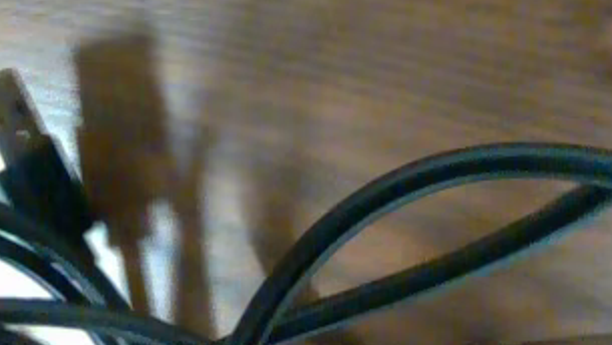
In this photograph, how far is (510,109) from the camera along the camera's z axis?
86mm

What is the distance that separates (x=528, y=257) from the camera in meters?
0.089

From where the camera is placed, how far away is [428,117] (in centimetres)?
9.0

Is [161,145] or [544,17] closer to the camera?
[544,17]

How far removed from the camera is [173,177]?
4.09 inches

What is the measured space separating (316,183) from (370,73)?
18mm

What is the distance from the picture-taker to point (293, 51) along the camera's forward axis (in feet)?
0.307

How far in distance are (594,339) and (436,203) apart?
1.01 inches

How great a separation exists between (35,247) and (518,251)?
0.235 ft

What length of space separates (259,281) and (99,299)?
1.06 inches

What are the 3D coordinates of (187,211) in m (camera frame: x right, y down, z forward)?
(-0.019, 0.006, 0.104)

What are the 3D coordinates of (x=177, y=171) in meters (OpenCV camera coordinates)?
(-0.021, 0.000, 0.103)

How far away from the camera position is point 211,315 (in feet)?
0.349

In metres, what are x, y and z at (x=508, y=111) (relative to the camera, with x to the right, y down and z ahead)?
(0.025, -0.008, 0.087)

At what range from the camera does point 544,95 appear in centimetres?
8.5

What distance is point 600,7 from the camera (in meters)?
0.081

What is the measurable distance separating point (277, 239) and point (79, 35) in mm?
47

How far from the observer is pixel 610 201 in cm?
8.2
